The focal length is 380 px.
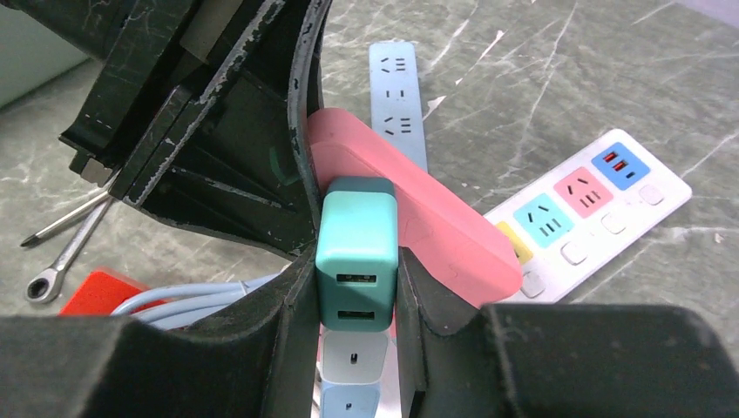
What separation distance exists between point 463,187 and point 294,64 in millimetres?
248

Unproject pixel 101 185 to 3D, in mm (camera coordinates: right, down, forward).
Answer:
(-84, -7, 115)

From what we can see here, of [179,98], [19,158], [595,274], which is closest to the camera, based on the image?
[179,98]

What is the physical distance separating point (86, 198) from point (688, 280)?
0.504 meters

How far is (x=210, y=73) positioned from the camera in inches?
4.35

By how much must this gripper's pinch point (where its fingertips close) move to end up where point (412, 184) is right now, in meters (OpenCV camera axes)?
(0.021, -0.029, 0.014)

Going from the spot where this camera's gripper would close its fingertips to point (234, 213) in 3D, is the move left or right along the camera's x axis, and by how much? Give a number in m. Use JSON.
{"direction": "left", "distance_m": 0.049}

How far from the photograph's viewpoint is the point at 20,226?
12.61 inches

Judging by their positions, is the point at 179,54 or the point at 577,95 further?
the point at 577,95

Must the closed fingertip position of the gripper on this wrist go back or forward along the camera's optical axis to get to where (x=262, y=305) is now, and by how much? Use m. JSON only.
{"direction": "back", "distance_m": 0.063}

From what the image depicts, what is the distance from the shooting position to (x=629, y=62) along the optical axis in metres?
0.385

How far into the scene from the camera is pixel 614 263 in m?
0.298

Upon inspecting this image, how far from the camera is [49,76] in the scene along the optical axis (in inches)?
14.93

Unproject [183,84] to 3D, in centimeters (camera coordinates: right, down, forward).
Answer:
(-5.4, -3.4, 10.5)

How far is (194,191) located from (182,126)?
1.37 inches

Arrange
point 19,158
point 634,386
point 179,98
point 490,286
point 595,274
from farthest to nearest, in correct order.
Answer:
point 19,158, point 595,274, point 490,286, point 179,98, point 634,386

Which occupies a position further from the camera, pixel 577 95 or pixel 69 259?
pixel 577 95

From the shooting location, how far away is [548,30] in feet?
1.331

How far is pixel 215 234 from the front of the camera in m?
0.147

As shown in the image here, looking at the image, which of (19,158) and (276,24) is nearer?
(276,24)

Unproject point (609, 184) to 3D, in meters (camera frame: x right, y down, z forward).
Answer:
(0.182, -0.018, 0.293)

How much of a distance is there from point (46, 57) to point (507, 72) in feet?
1.493

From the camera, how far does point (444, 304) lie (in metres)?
0.087

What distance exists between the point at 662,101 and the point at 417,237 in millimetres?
342

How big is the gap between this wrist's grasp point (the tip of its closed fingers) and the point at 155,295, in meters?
0.145

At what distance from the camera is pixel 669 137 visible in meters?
0.346

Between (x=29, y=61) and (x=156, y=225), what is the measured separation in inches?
8.49
